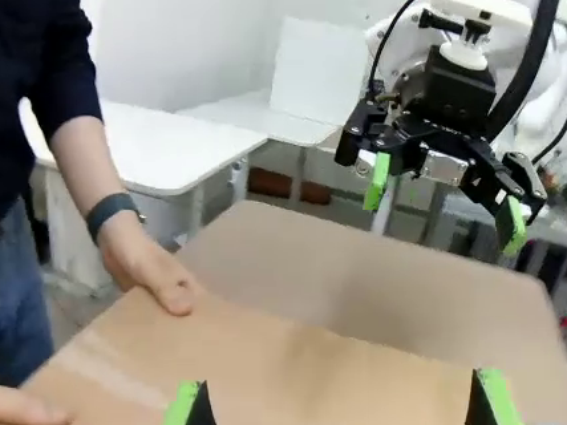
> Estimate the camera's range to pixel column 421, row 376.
0.354m
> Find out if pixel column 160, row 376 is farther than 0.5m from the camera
no
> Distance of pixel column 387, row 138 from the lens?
0.295m
